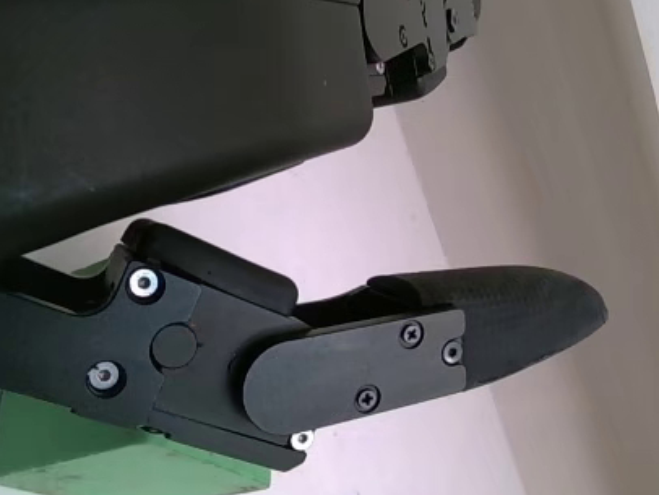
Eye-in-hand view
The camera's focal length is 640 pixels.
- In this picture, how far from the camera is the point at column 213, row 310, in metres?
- 0.077 metres
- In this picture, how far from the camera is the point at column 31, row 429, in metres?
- 0.123 metres
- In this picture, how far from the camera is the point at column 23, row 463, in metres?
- 0.120 metres
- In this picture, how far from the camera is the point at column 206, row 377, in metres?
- 0.079 metres
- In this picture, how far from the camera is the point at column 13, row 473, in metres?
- 0.121 metres
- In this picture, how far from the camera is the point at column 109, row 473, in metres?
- 0.121 metres
